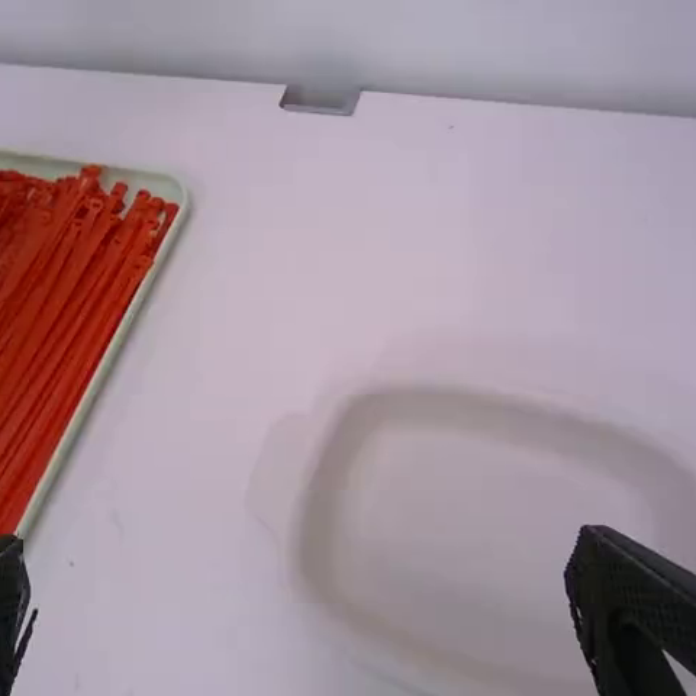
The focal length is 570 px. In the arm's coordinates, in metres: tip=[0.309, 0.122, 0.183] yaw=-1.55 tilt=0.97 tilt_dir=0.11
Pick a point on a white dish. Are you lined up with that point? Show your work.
White dish: pixel (499, 508)
Spot straight below the gripper: (363, 630)
Offset right in the image ≈ 0.074 m
Offset up in the image ≈ 0.058 m
Image right, in the arm's axes = (cos(yaw), sin(yaw)) = (cos(-1.55), sin(-1.55)) = (0.021, -1.000)
Image up, in the arm's axes = (-sin(yaw), cos(yaw)) = (1.000, 0.021)
Move = offset right × image right + offset up × image up = 0.074 × (0.021, -1.000) + 0.058 × (1.000, 0.021) = (0.060, -0.073) m
Goal = tip + move = (0.309, 0.122) + (0.060, -0.073) = (0.369, 0.049) m
Length of the move = √(0.060² + (-0.073)²) = 0.094 m
Lined up (within 0.02 m)? 0.094 ≥ 0.02, so no
